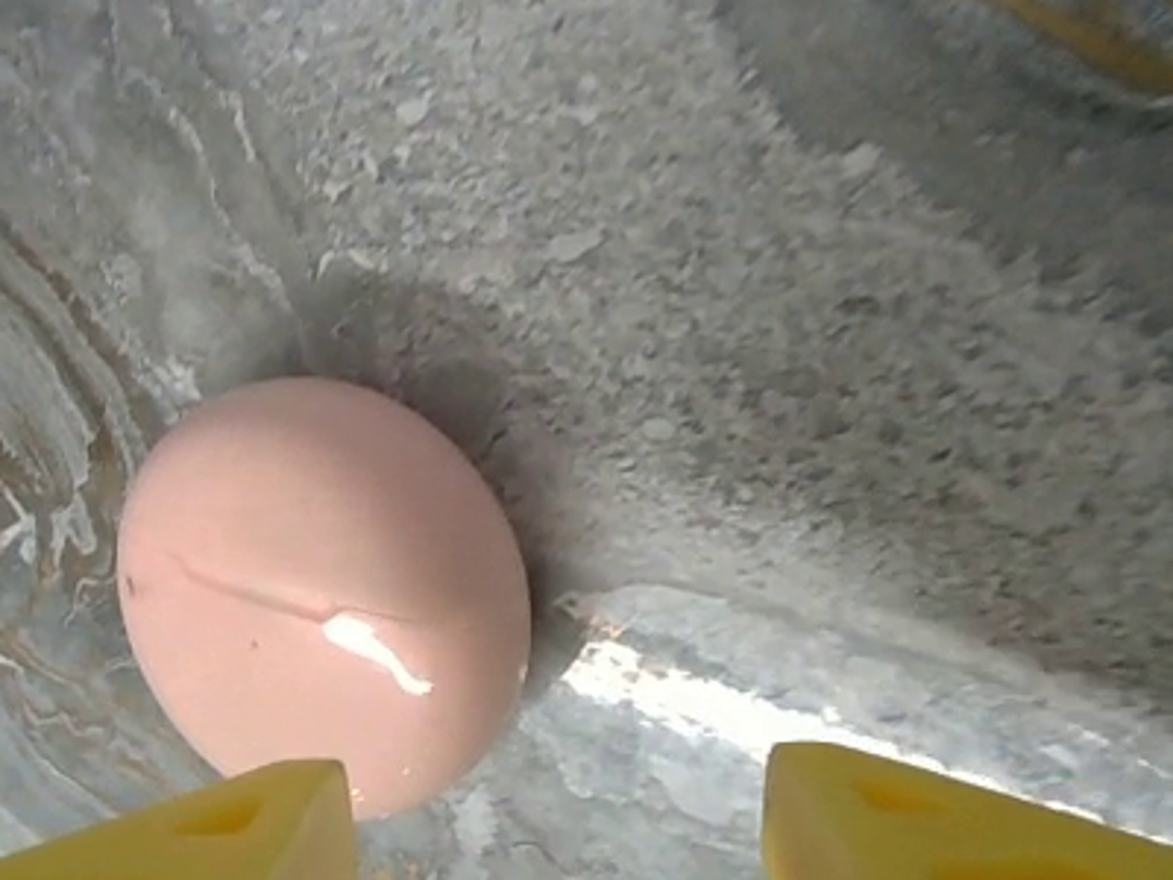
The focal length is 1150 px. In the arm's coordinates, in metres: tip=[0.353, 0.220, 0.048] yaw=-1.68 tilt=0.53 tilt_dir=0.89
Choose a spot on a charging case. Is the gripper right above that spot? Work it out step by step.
Charging case: pixel (324, 591)
Where the gripper would land: (686, 655)
Gap right in the image ≈ -0.030 m
Gap up in the image ≈ 0.010 m
Image right, in the arm's axes = (cos(yaw), sin(yaw)) = (cos(-1.68), sin(-1.68)) = (-0.109, -0.994)
Image up, in the arm's axes = (-sin(yaw), cos(yaw)) = (0.994, -0.109)
Move = gap right × image right + gap up × image up = -0.030 × (-0.109, -0.994) + 0.010 × (0.994, -0.109) = (0.013, 0.029) m
Target = tip + move = (0.353, 0.220) + (0.013, 0.029) = (0.366, 0.249) m
Length of the move = √(0.013² + 0.029²) = 0.032 m
Lined up (within 0.02 m)? 0.032 ≥ 0.02, so no
